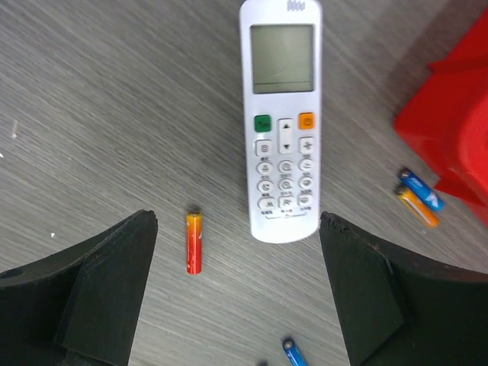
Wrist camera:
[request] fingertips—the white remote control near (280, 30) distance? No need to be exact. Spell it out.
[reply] one hundred six millimetres
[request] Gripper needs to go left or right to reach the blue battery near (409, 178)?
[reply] right
